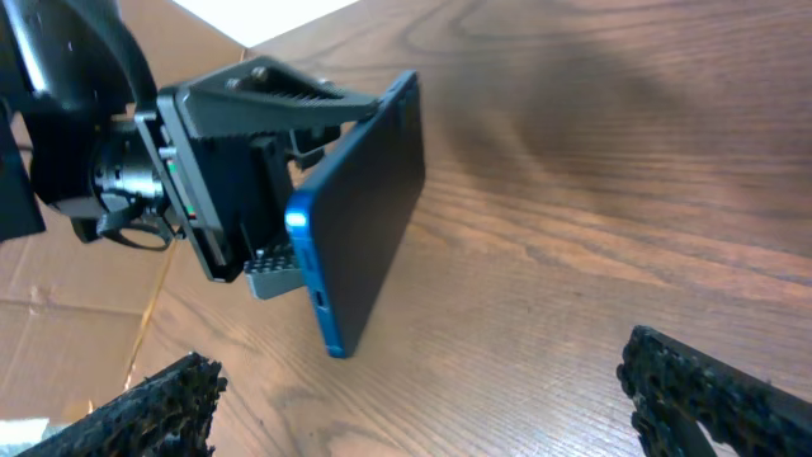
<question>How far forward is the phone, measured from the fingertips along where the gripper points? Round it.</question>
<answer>0.07 metres</answer>
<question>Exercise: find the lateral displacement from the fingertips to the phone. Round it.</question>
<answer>0.02 metres left</answer>
